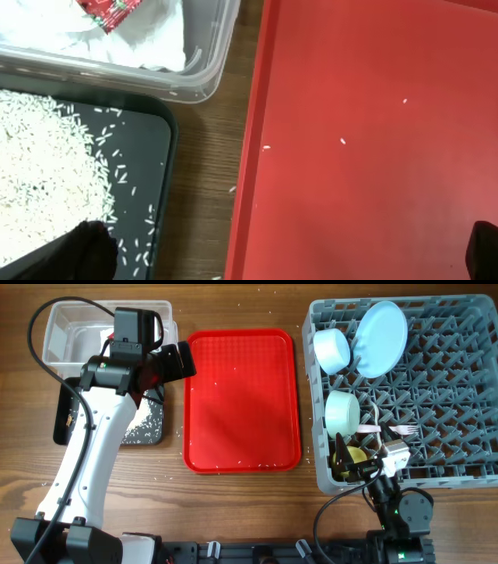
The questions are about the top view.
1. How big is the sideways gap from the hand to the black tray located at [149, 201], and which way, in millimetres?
108 millimetres left.
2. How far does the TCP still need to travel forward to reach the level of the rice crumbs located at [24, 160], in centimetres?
15.1 centimetres.
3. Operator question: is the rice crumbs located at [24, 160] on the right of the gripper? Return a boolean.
False
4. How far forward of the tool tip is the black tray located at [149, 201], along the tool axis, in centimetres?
15.1 centimetres.
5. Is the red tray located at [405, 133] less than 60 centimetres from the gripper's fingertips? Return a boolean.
True
